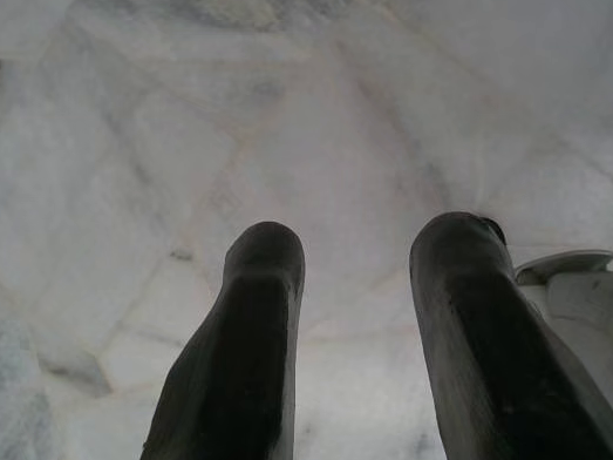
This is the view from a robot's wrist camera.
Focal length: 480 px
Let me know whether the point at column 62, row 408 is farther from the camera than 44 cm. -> yes
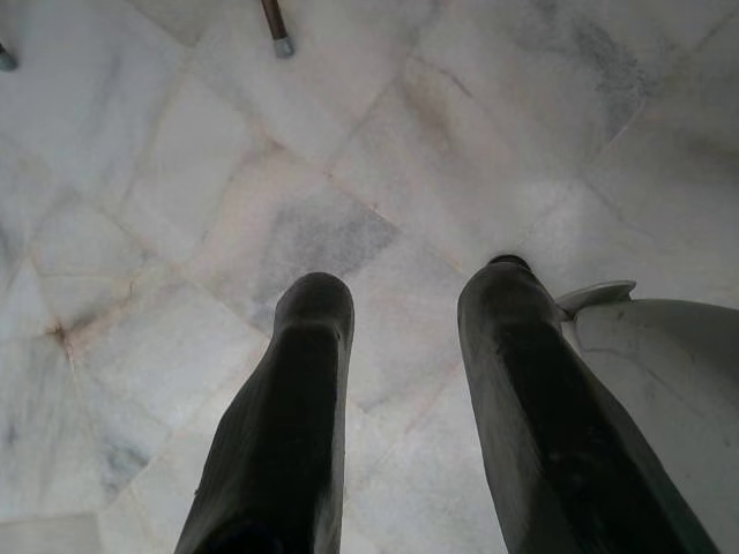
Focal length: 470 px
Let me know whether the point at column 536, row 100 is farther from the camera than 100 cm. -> no
